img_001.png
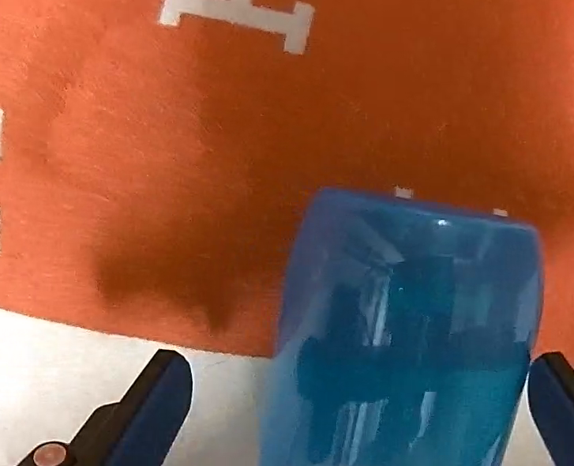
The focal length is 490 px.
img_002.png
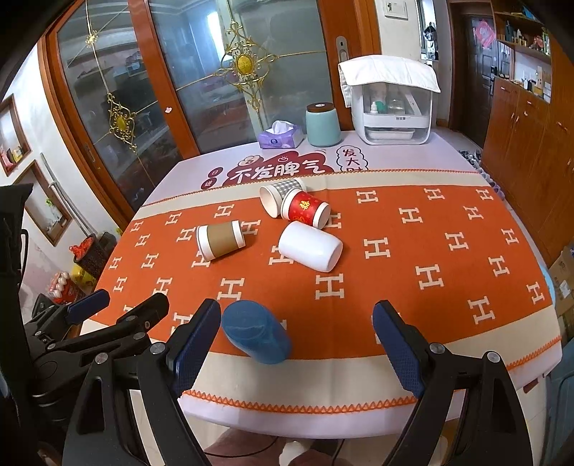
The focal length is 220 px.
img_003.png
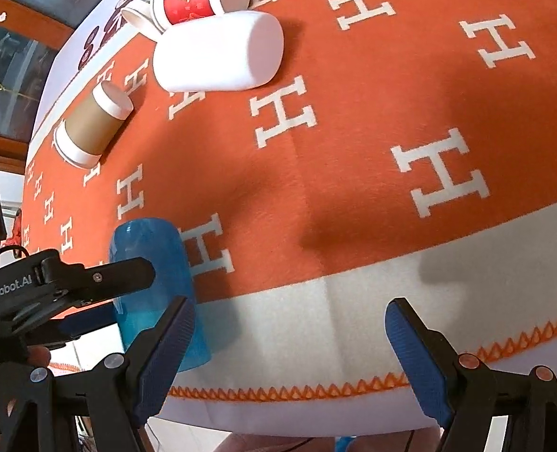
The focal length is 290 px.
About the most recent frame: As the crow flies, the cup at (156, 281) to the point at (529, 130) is 0.263 meters.
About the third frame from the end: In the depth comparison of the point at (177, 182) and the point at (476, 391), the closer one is the point at (476, 391).
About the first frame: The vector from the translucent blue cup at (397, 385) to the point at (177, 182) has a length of 0.088 meters.
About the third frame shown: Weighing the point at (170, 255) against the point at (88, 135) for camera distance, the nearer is the point at (170, 255).
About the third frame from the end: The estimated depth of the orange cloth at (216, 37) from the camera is 0.141 meters.
